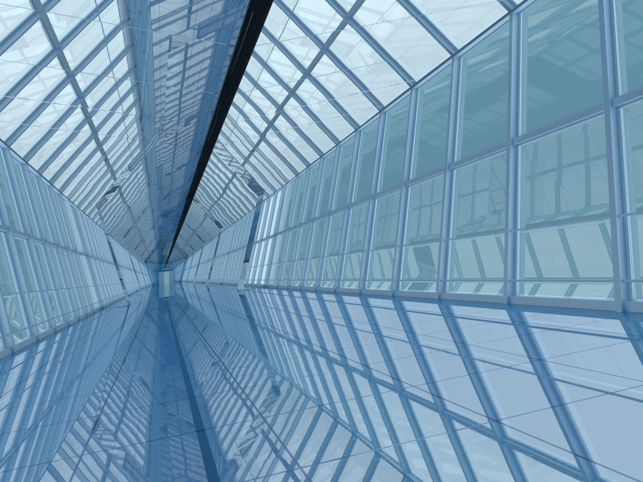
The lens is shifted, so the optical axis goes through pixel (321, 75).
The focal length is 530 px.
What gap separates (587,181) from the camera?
45.8m

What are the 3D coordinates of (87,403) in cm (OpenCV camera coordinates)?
(-187, 262, 424)

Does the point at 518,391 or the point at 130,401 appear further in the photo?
the point at 130,401

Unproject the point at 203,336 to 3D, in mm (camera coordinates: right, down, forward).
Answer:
(-1737, 3837, 7803)

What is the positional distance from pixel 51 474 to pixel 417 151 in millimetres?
36243

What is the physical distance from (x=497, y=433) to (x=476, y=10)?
264 inches

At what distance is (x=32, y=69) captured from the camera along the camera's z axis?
813 centimetres

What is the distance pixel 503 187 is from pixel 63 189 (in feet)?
106

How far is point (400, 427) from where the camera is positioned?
2.74 m

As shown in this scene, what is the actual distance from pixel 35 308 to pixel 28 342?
39.5 ft

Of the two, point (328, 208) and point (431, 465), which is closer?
point (431, 465)

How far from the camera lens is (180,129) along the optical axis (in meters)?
10.8

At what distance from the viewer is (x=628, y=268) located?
5.63m

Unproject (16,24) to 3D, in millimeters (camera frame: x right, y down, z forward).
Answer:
(-3831, -636, 6680)

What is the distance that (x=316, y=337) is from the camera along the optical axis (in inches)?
249

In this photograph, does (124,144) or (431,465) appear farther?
(124,144)

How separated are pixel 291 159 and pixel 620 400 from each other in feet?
51.1

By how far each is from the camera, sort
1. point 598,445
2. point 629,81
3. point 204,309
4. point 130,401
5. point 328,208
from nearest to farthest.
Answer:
1. point 598,445
2. point 130,401
3. point 204,309
4. point 328,208
5. point 629,81

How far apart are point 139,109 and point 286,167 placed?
1059cm

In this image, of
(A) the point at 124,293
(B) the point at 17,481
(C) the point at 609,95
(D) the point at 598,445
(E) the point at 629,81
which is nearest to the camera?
(D) the point at 598,445

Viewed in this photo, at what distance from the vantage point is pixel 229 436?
2.94m

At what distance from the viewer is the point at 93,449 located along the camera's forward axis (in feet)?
9.89

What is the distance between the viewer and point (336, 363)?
459 centimetres
